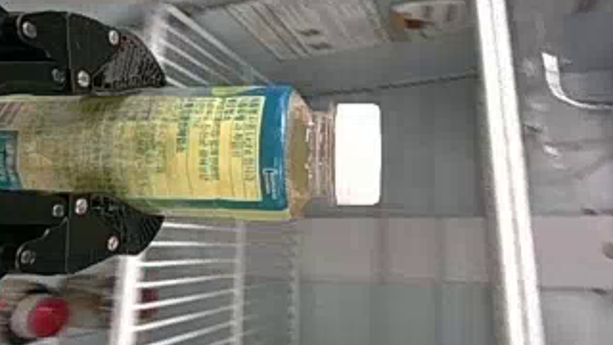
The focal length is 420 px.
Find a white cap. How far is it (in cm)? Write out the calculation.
Location: (359, 125)
Opposite edges: (358, 104), (358, 204)
Size in pixels = 204 − 104 = 100 px
Physical size ≈ 3.8 cm
Depth = focal length × physical size ÷ size in pixels = 420 × 3.8 ÷ 100 = 16.0 cm
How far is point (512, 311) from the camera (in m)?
0.221
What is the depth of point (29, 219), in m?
0.115
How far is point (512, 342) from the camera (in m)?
0.219
